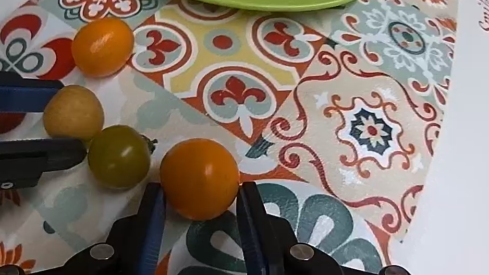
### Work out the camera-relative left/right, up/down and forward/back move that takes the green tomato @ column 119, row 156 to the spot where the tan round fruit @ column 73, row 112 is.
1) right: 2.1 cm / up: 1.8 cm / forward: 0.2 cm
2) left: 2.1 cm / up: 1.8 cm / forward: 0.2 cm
2)

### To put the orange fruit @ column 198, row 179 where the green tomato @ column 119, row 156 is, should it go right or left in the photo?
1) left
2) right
1)

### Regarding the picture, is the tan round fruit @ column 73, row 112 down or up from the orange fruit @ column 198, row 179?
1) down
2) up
2)

